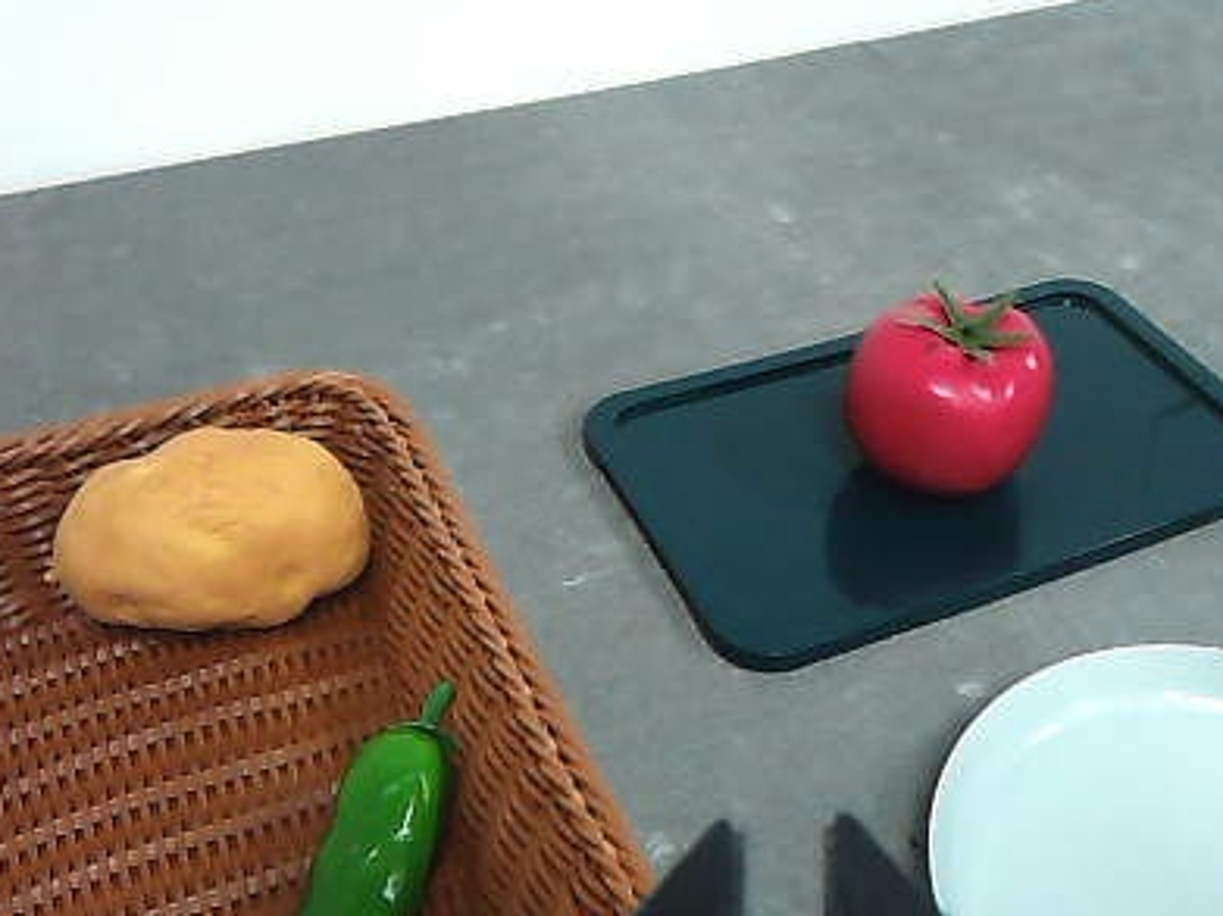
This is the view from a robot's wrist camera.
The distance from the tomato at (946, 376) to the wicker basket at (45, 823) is 330 mm.
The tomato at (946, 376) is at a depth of 527 mm.
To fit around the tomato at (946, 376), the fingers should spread 77 mm.
